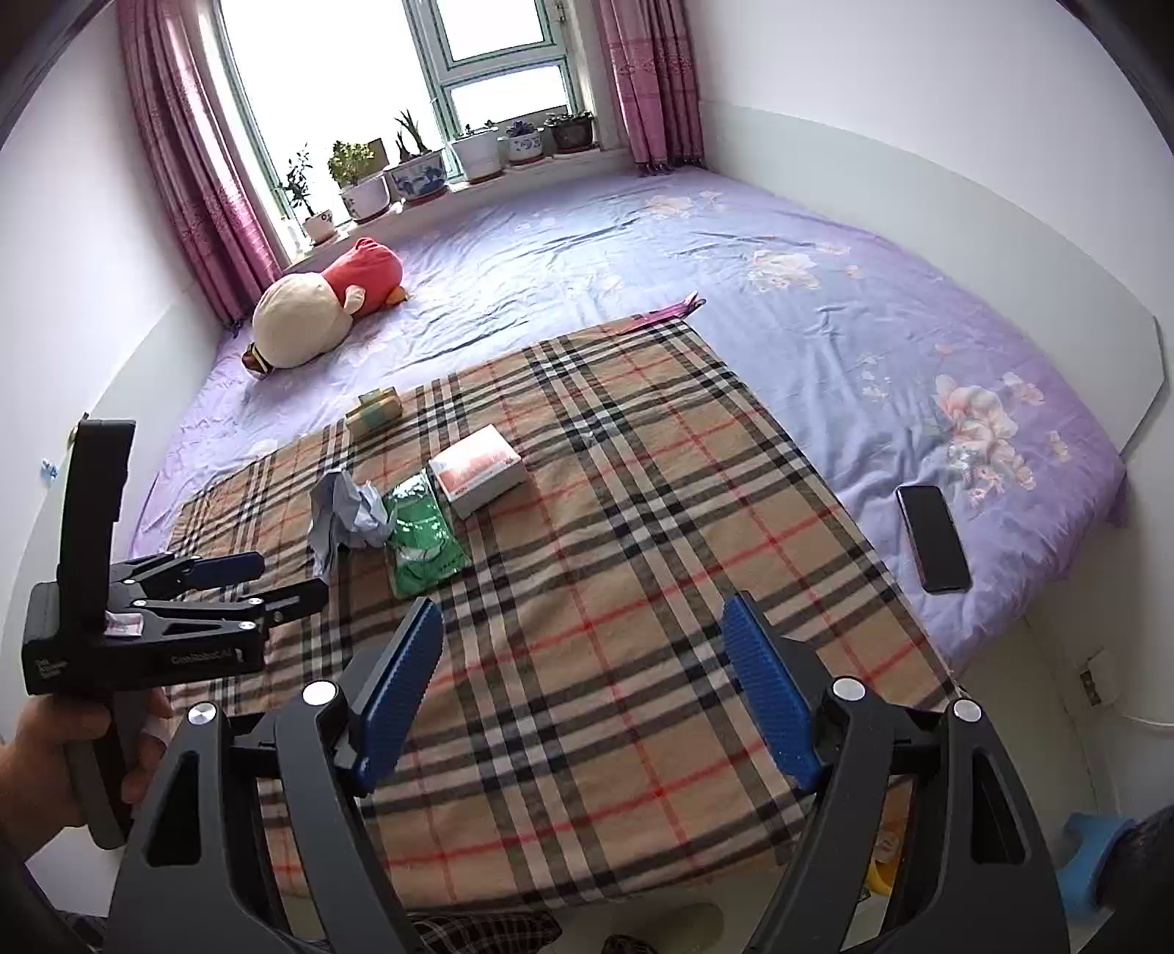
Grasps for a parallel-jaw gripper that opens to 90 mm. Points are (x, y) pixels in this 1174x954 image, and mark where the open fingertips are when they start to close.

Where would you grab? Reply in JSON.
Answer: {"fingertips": [[433, 505], [527, 445]]}

